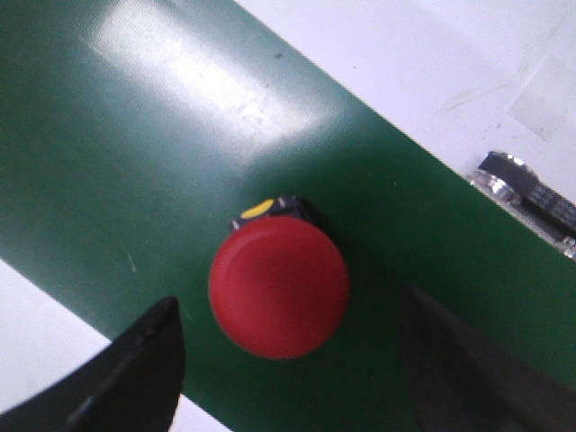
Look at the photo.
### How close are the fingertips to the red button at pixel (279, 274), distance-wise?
23mm

